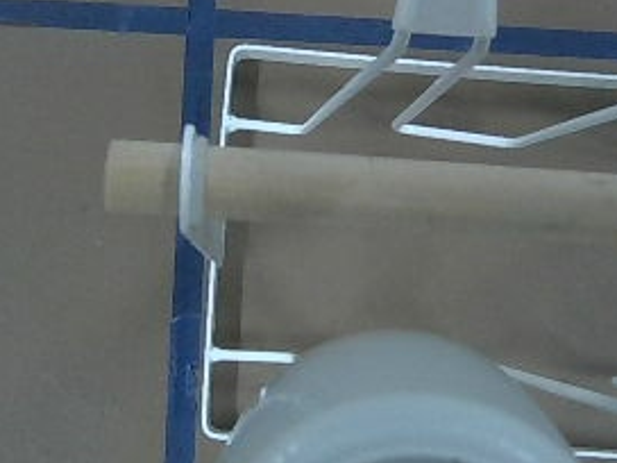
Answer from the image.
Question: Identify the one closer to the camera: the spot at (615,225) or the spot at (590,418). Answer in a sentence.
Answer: The spot at (615,225) is nearer.

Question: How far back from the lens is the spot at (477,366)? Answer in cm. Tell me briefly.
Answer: Roughly 16.2 cm from the viewpoint.

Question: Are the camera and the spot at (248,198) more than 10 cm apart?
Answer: yep

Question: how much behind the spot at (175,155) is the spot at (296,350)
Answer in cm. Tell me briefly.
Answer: Close to 17.1 cm.

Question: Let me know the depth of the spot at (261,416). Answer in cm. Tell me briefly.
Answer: Close to 15.3 cm.

